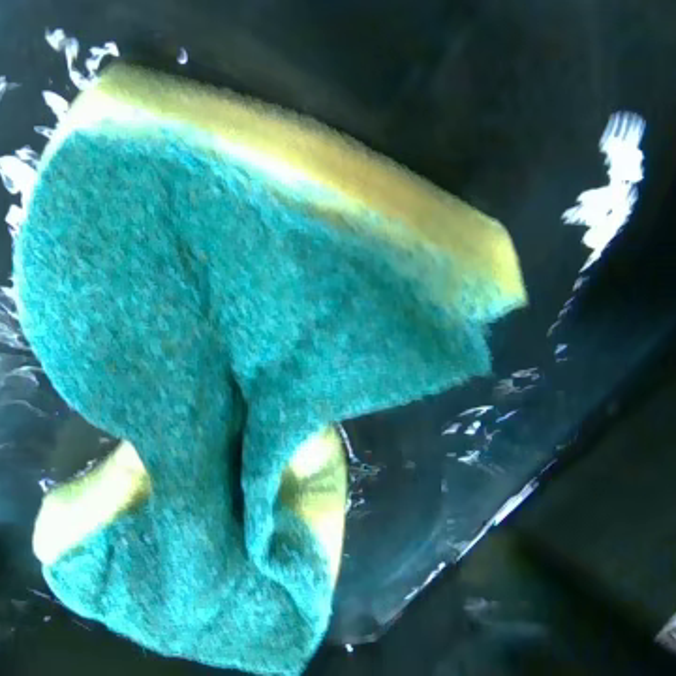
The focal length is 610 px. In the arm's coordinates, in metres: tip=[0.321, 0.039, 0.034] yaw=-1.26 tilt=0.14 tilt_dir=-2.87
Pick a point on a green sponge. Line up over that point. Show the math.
Green sponge: pixel (265, 288)
Spot straight below the gripper: (248, 499)
Offset right in the picture ≈ 0.001 m
Offset up in the picture ≈ 0.044 m
Picture right, in the arm's axes = (cos(yaw), sin(yaw)) = (cos(-1.26), sin(-1.26)) = (0.306, -0.952)
Picture up, in the arm's axes = (-sin(yaw), cos(yaw)) = (0.952, 0.306)
Move = offset right × picture right + offset up × picture up = 0.001 × (0.306, -0.952) + 0.044 × (0.952, 0.306) = (0.042, 0.013) m
Target = tip + move = (0.321, 0.039) + (0.042, 0.013) = (0.363, 0.052) m
Length of the move = √(0.042² + 0.013²) = 0.044 m
Lined up before the move (within 0.02 m)? 0.044 ≥ 0.02, so no
